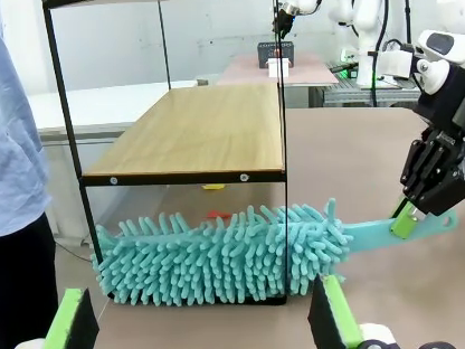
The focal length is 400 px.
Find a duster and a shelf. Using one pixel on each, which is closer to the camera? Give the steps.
Duster: at (220, 255), depth ≈ 39.5 cm
Shelf: at (192, 124), depth ≈ 50.3 cm
Comparison: 39.5 < 50.3
Closer to the camera: duster
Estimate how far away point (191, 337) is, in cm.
39.0
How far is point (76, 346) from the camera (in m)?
0.119
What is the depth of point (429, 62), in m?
0.315
